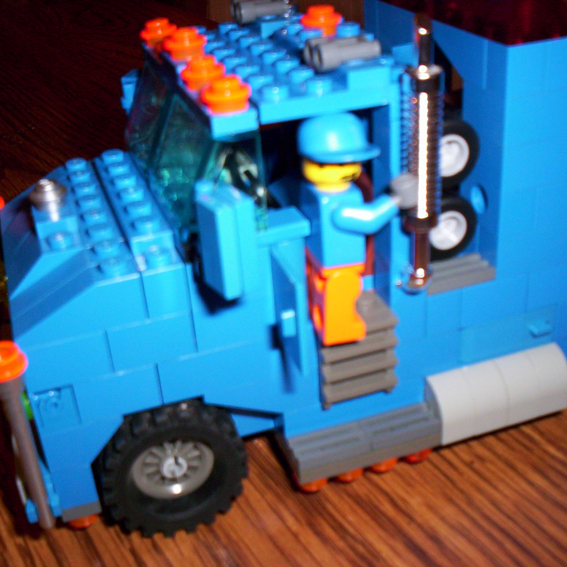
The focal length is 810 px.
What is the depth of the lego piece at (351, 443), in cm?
17.2
